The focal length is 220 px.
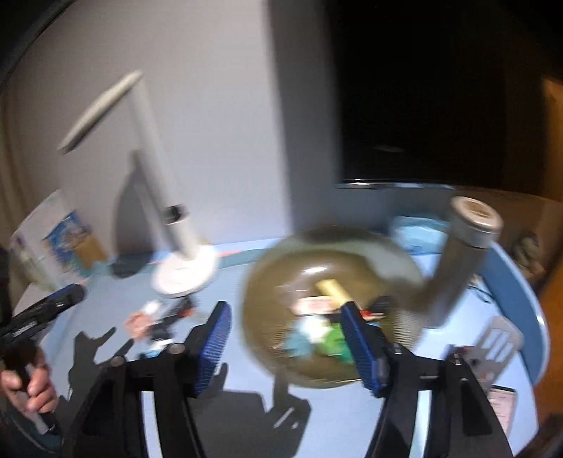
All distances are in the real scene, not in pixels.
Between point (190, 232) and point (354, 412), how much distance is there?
0.446 m

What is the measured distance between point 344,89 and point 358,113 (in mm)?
41

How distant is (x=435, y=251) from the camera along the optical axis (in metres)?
0.408

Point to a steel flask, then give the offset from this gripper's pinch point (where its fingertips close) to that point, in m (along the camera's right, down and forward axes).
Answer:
(465, 247), offset (0.212, -0.040, 0.061)

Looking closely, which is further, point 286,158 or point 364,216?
point 364,216

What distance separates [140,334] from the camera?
321 mm

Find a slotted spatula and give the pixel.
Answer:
(496, 342)

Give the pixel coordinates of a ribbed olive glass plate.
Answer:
(278, 271)

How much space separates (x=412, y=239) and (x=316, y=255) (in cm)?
21.4

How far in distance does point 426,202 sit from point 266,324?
471mm

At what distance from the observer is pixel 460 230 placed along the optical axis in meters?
0.190

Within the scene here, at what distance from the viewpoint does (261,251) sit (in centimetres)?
47.3

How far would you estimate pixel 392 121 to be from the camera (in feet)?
0.844

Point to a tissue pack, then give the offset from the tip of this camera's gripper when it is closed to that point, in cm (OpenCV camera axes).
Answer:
(415,231), offset (28.4, -7.7, 27.8)

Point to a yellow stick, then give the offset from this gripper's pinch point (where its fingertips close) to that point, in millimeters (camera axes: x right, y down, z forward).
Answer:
[333,287], offset (84, 29, 238)

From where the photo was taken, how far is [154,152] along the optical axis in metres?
0.322

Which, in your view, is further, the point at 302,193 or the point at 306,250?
the point at 302,193

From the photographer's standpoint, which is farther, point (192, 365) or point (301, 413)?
point (301, 413)

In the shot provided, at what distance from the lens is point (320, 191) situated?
455 millimetres

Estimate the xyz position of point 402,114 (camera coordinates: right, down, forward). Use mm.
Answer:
(180, -206, 247)

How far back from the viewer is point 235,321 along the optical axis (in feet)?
1.167

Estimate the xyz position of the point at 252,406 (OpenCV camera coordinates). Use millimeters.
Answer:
(-43, 213, 238)
